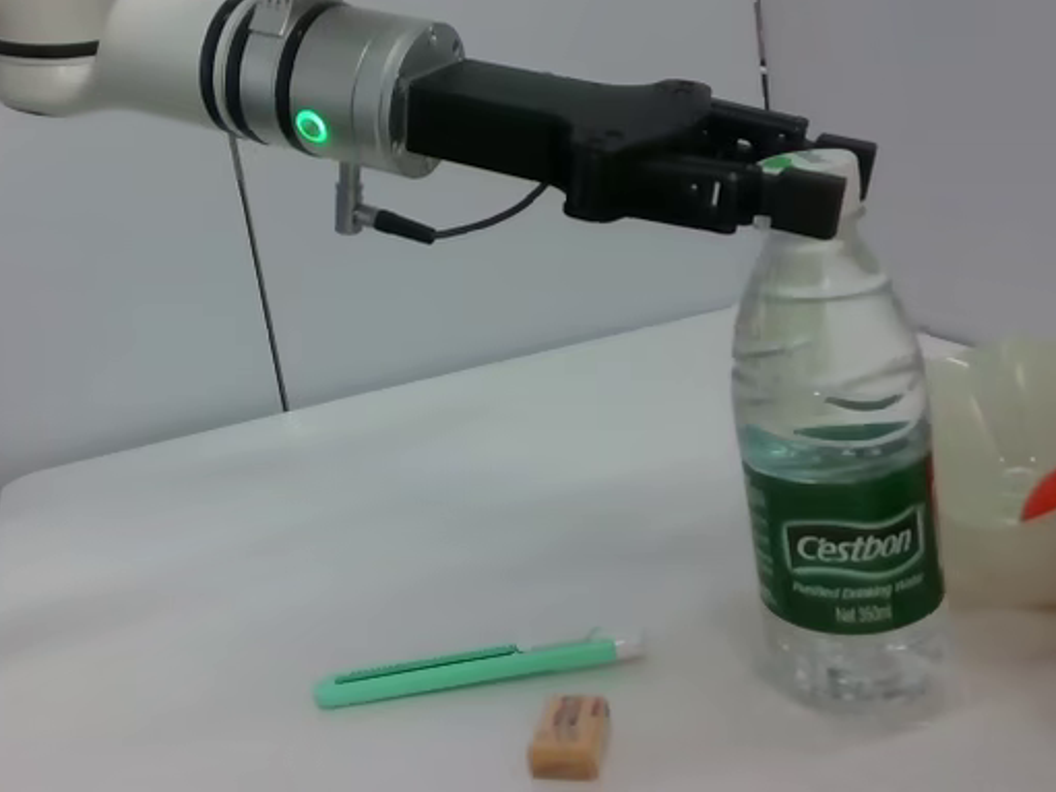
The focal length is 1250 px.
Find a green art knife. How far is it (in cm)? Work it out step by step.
Location: (474, 671)
Edge pixels: (314, 693), (634, 644)
Apparent span = √((634 - 314)² + (693 - 644)²) = 324 px
True span ≈ 12.5 cm
Distance = focal length × true span / apparent span = 1250 × 12.5 / 324 = 48.2 cm
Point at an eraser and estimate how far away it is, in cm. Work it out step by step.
Location: (567, 735)
Edge pixels: (534, 738), (604, 738)
Apparent span = 604 - 534 = 70 px
True span ≈ 2.3 cm
Distance = focal length × true span / apparent span = 1250 × 2.3 / 70 = 41.1 cm
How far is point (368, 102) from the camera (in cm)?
41.9
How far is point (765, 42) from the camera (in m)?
0.939
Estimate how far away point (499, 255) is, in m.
0.919
